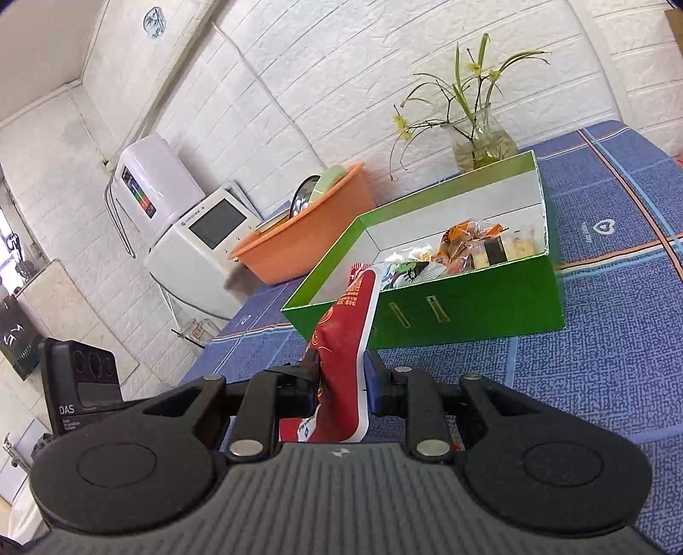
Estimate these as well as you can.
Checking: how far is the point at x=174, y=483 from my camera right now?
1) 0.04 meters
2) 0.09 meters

1

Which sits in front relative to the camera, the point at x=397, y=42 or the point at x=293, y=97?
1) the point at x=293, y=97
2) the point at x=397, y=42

2

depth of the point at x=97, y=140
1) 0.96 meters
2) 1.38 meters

1

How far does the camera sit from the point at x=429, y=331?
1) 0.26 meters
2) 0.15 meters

1

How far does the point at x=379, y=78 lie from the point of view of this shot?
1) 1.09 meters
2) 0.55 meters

2

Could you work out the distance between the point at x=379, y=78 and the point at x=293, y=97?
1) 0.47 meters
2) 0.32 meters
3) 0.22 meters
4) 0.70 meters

3

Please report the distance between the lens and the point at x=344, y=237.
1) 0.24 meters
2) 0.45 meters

2

